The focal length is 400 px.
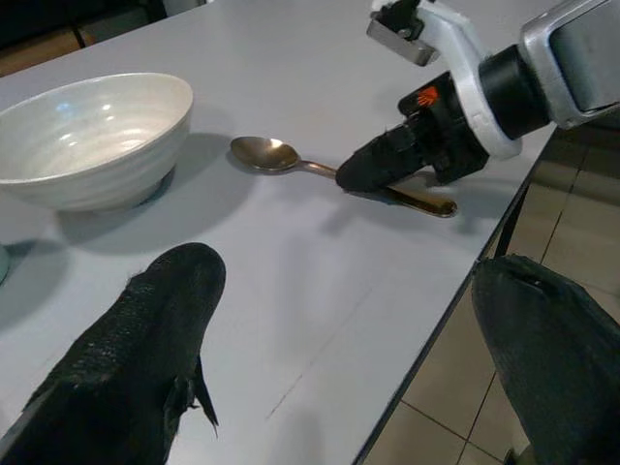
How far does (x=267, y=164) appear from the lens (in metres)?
0.332

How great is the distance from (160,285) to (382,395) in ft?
0.505

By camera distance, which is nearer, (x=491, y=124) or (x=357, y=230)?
(x=491, y=124)

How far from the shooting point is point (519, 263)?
8.6 cm

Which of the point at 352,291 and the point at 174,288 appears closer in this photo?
the point at 174,288

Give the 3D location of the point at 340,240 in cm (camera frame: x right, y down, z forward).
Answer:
(1.8, 0.6, 26.6)

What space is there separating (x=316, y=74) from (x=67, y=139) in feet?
0.852

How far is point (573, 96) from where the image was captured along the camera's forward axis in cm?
17.9

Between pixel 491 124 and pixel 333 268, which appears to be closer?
pixel 491 124

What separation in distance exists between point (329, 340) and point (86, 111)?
0.930 feet

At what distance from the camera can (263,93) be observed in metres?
0.424

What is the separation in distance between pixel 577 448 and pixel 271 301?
186 mm

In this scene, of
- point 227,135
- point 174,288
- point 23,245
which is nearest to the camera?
point 174,288

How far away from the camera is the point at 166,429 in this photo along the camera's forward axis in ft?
0.231

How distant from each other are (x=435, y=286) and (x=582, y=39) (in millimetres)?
139

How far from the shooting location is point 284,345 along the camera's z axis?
218 millimetres

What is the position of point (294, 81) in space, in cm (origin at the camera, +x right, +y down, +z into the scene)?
(-2.0, -16.6, 43.7)

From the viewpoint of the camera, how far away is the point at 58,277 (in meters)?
0.266

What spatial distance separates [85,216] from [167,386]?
281 mm

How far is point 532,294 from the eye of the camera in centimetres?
7.8

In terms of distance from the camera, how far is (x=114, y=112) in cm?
33.9

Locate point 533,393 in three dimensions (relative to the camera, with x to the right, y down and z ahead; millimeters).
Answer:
(43, 32, 77)

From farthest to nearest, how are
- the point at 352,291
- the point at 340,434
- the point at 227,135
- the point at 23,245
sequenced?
the point at 227,135
the point at 23,245
the point at 352,291
the point at 340,434
